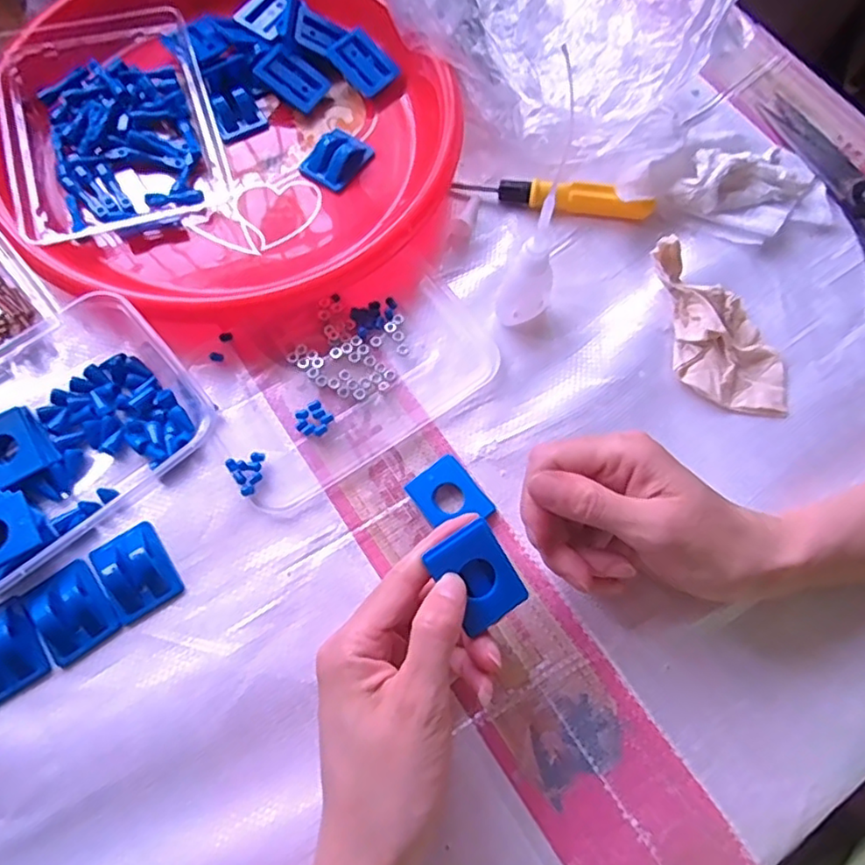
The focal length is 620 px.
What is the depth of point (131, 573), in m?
0.316
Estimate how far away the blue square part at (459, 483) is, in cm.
34.5
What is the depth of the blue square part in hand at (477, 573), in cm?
28.3
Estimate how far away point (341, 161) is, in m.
0.406
